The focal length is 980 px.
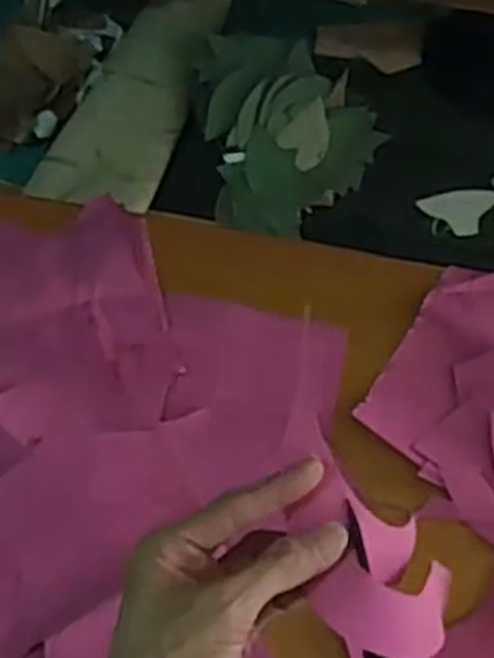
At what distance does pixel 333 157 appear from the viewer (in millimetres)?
1043

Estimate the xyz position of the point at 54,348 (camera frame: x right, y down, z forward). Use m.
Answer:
(-0.161, 0.017, 0.847)

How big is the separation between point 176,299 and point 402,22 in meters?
0.528

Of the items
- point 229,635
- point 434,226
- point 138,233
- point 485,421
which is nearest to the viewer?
point 229,635

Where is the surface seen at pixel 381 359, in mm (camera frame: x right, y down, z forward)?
(115, 26, 831)

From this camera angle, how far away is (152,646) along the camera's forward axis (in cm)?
41.9

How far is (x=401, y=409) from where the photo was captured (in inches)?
31.75

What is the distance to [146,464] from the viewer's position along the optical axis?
80.7 cm

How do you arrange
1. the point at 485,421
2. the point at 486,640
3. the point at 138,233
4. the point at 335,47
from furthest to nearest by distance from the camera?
the point at 335,47 > the point at 138,233 > the point at 485,421 > the point at 486,640

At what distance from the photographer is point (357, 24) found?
1193 millimetres

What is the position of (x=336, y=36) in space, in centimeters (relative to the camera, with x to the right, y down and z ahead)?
(10.8, -35.3, 117.2)

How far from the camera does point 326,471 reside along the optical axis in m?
0.475

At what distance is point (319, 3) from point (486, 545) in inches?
28.32

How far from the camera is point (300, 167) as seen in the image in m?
1.033

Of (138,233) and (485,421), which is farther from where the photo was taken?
(138,233)

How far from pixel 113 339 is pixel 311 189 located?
300 mm

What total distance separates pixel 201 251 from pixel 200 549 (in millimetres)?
488

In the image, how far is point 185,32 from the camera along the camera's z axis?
1.090 metres

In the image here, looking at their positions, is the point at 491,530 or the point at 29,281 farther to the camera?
the point at 29,281

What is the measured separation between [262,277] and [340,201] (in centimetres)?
18.0

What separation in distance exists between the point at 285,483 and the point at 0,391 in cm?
43.1

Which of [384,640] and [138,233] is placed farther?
[138,233]

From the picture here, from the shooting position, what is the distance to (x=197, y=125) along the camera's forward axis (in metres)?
1.047
